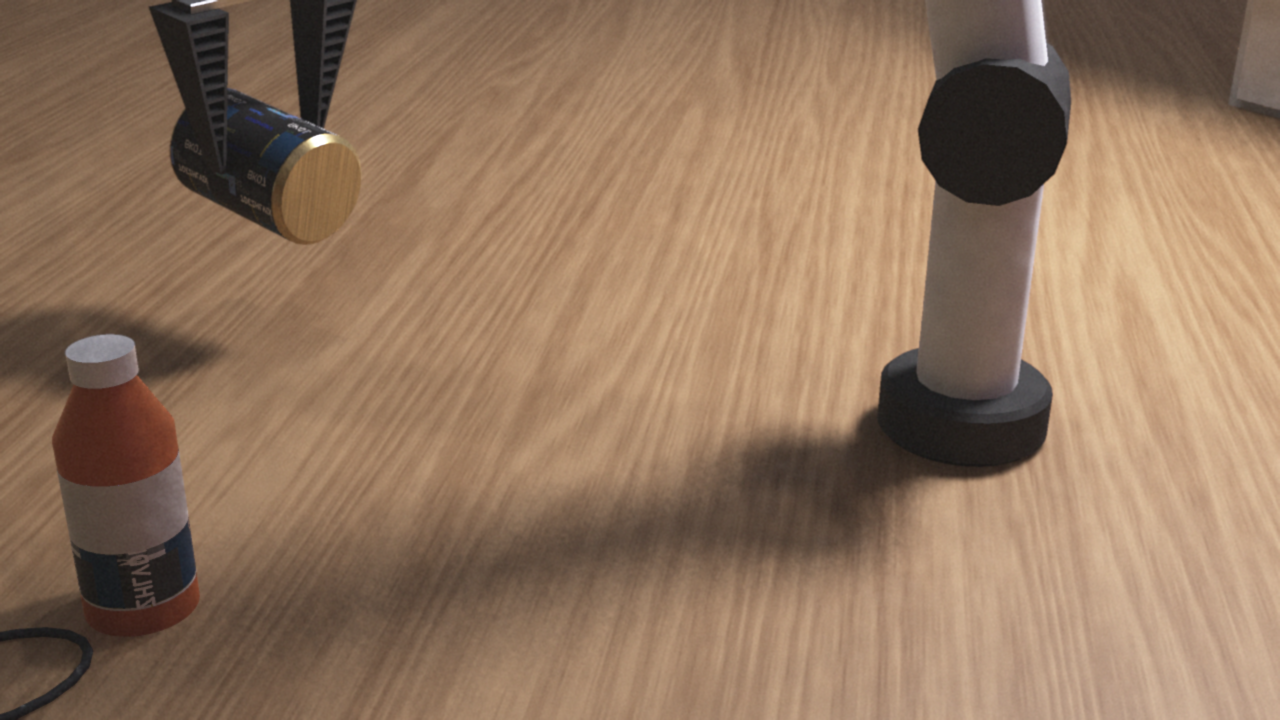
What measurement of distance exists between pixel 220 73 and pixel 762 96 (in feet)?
2.58

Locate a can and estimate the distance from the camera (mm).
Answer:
(273, 170), 917 mm

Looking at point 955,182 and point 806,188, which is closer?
point 955,182

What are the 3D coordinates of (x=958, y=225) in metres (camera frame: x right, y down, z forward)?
(0.178, -0.075, 0.830)

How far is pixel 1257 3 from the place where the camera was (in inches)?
58.78

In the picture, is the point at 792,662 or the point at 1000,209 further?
the point at 1000,209

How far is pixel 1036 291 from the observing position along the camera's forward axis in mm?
1105

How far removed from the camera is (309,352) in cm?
100.0

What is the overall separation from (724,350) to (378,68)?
811 mm

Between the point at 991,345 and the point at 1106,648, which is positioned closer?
the point at 1106,648

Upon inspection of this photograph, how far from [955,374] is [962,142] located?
14.4 centimetres

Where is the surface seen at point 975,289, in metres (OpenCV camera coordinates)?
(0.190, -0.040, 0.840)

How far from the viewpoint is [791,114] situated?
1.52m

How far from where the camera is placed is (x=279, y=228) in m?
0.93

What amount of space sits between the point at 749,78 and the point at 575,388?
2.549ft

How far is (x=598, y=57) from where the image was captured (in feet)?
5.63

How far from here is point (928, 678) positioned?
0.69 meters

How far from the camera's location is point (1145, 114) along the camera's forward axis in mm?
1526
